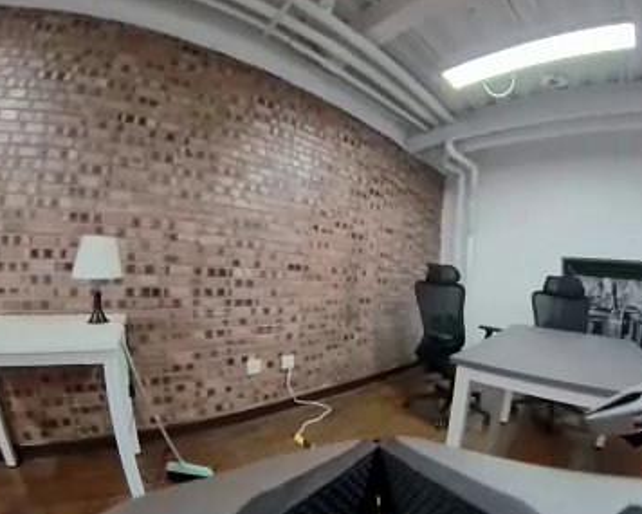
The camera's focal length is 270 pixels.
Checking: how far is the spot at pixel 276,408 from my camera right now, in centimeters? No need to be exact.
Maybe 172 cm.
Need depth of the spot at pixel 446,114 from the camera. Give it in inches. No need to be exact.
Estimated at 85 in.
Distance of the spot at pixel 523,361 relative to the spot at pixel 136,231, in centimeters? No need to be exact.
About 180 cm, straight-line.
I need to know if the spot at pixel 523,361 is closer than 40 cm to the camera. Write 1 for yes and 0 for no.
0
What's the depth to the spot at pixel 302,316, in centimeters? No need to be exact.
I'd say 189 cm.
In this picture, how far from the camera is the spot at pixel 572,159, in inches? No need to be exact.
Estimated at 74 in.
